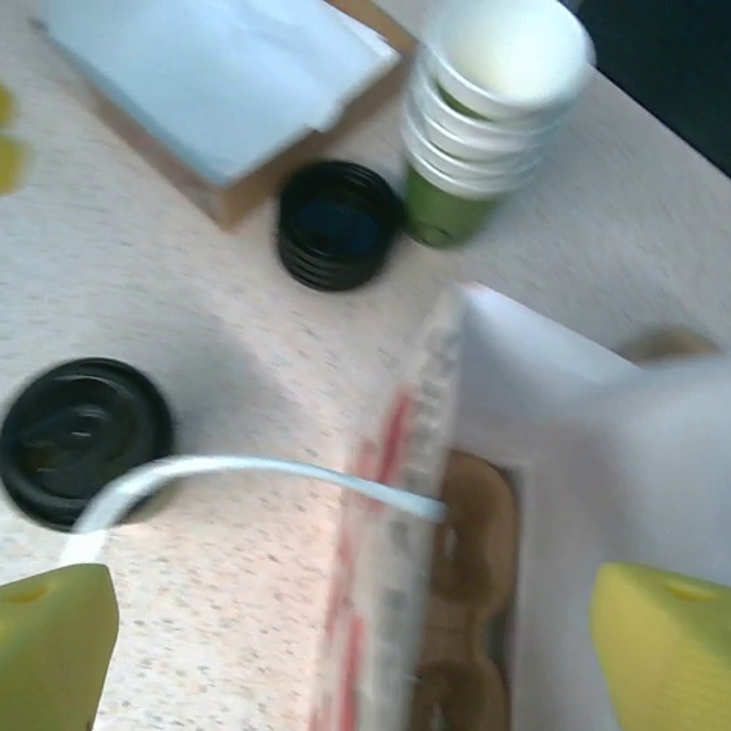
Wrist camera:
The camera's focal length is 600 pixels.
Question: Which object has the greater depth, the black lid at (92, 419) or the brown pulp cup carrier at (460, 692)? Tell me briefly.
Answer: The brown pulp cup carrier, it's more distant.

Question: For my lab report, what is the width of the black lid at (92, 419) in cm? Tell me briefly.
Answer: About 8.3 cm, judging by the image.

